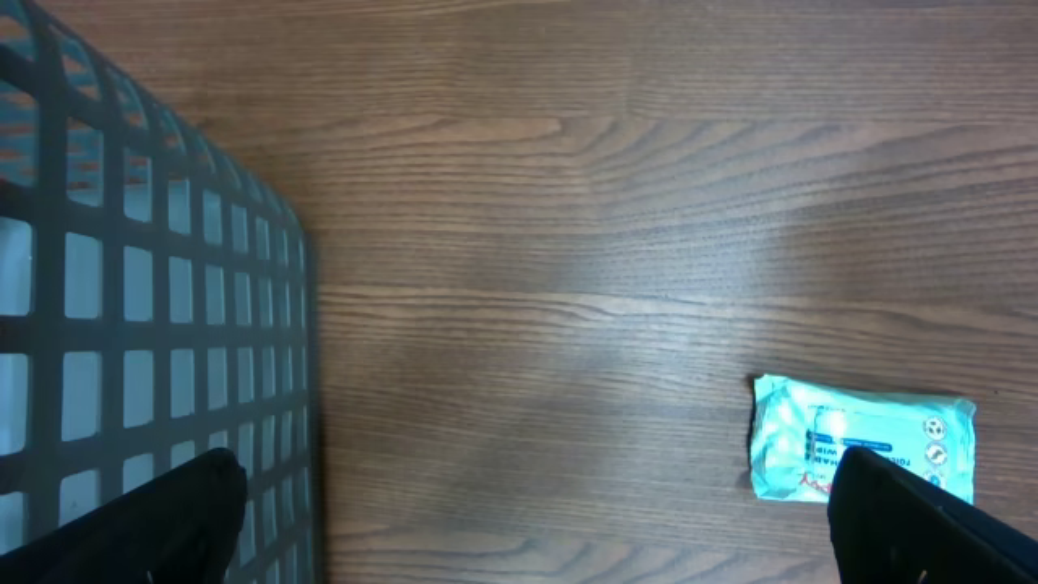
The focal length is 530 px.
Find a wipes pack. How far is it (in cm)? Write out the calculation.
Pixel: (816, 419)
Endpoints: (751, 436), (973, 447)
Span in the image = √((973 - 751)² + (447 - 436)²) = 222 px
Real span ≈ 12.7 cm
Distance from the camera = focal length × real span / span in the image = 530 × 12.7 / 222 = 30.3 cm
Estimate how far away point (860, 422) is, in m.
0.310
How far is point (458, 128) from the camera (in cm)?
37.6
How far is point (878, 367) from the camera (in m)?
0.335
